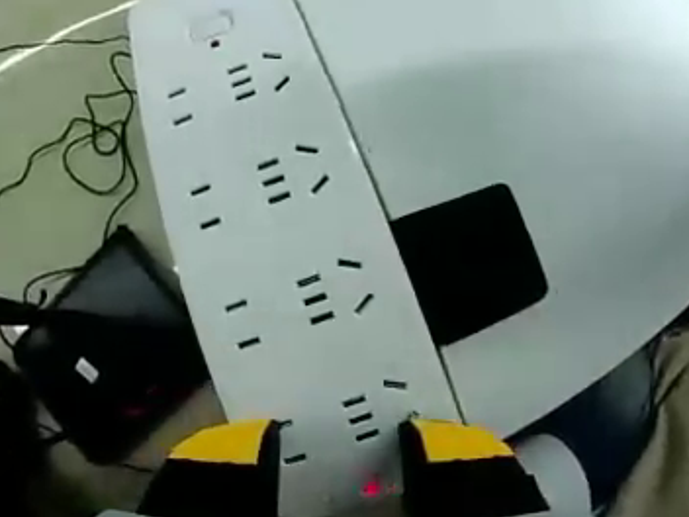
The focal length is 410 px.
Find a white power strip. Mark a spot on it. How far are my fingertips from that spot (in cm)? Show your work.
Where the fingertips would meet: pixel (325, 389), depth ~ 12.4 cm
White power strip: pixel (302, 308), depth ~ 13.0 cm
Forward = object depth - fingertip depth = 13.0 - 12.4 = 0.6 cm
Right of the fingertips ~ -0.7 cm
Down from the fingertips ~ -2.6 cm
Distance = sqrt(forward**2 + right**2 + down**2) = sqrt(0.6**2 + (-0.7)**2 + (-2.6)**2) = 2.8 cm
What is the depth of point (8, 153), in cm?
87.8
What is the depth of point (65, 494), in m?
0.716
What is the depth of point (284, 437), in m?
0.121
